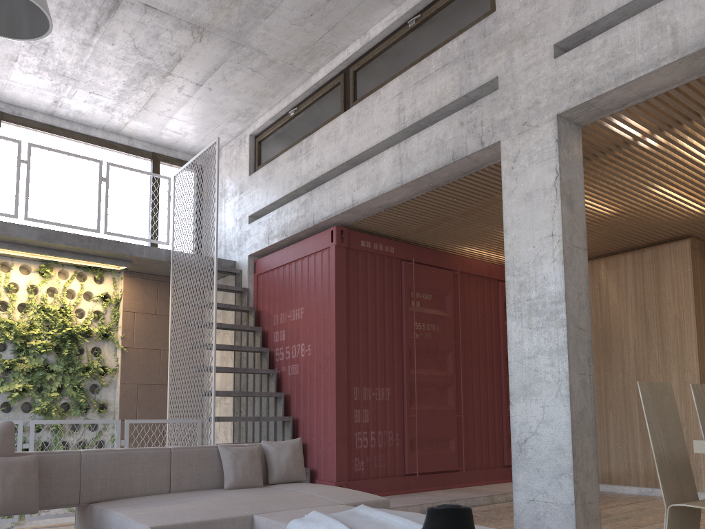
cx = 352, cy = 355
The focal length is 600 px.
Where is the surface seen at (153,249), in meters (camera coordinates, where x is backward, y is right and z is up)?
(-7.87, -2.60, 1.38)

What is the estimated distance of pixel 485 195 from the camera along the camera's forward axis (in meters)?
6.16

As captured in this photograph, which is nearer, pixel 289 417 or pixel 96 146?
pixel 289 417

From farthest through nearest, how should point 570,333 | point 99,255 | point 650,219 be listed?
point 99,255
point 650,219
point 570,333

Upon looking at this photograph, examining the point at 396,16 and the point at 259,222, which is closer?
the point at 396,16

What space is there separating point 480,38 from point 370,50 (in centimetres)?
173

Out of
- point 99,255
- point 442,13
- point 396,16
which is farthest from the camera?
point 99,255

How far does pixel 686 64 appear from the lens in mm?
3903

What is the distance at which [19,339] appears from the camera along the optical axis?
7619 mm

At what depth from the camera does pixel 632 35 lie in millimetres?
4098

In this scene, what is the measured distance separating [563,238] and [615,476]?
479 cm

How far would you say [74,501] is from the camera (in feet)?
13.1

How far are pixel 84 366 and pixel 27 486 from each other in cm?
480

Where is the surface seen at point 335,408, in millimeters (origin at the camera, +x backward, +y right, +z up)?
(-6686, -187, -590)

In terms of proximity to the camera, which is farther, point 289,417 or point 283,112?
point 283,112

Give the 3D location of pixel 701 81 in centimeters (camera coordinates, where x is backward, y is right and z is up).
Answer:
(-416, 241, 189)

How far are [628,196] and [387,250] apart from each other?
8.87 feet

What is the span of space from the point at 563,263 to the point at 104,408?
651 cm

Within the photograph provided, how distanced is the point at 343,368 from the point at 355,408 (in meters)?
0.49

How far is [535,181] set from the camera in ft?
15.2

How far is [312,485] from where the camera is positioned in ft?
15.2

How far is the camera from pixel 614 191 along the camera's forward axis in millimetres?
6100

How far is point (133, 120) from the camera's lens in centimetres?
836
